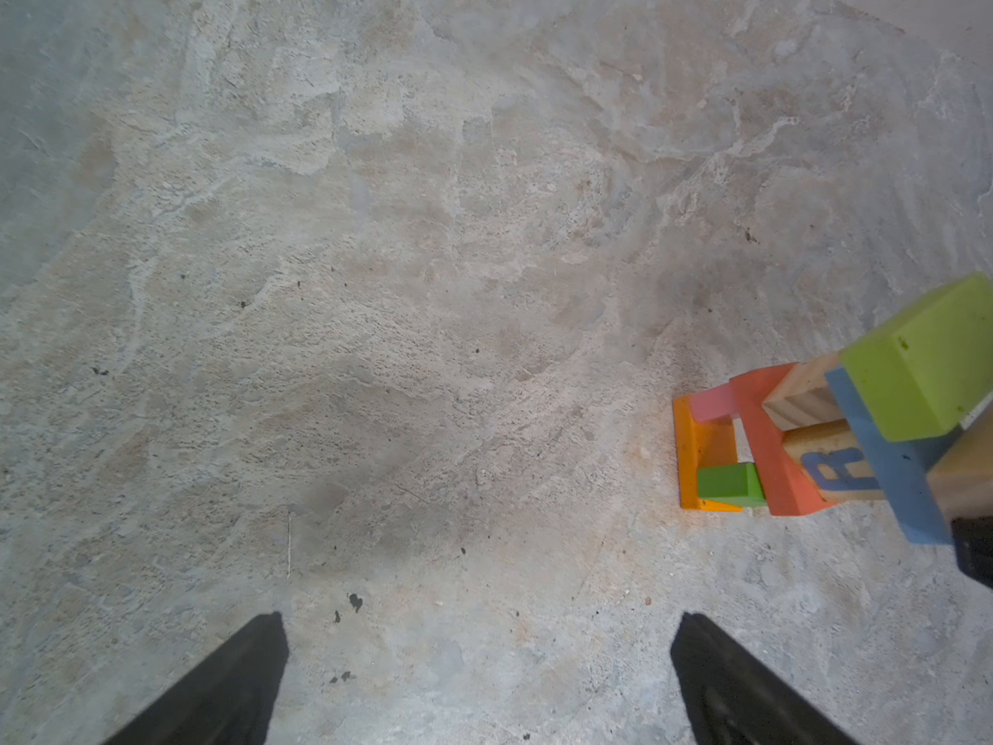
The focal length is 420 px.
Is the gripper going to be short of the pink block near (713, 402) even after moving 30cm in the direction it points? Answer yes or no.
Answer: no
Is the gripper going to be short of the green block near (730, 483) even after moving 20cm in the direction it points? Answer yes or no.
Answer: no
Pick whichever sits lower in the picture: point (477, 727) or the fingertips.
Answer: point (477, 727)
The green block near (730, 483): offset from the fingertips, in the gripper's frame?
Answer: right: 12.0cm, down: 3.5cm, forward: 9.5cm
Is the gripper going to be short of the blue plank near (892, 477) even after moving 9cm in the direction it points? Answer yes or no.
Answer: no
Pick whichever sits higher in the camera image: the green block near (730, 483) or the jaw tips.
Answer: the green block near (730, 483)
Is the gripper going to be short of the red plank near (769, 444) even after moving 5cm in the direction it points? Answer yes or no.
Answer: yes
